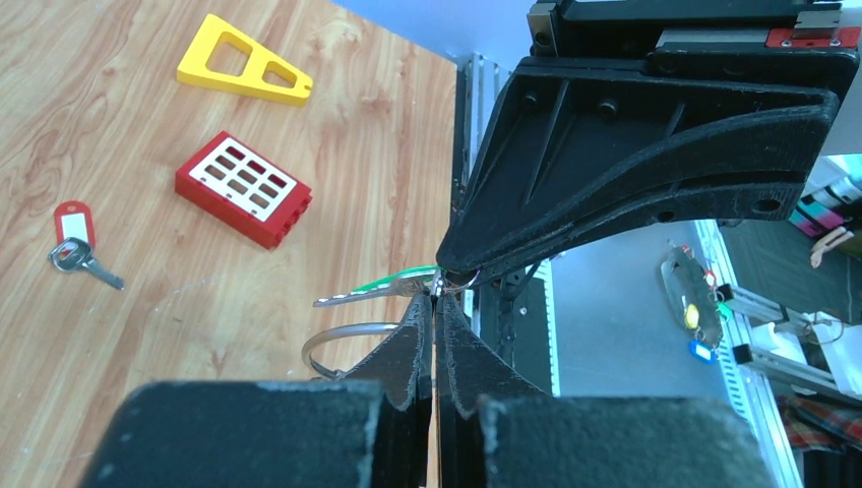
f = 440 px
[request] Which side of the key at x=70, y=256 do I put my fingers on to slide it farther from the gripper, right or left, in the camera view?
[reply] right
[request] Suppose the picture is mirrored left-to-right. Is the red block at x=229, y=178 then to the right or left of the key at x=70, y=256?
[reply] left
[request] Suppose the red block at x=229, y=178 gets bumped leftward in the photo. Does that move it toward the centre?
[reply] no
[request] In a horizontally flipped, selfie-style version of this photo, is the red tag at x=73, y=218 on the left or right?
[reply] right
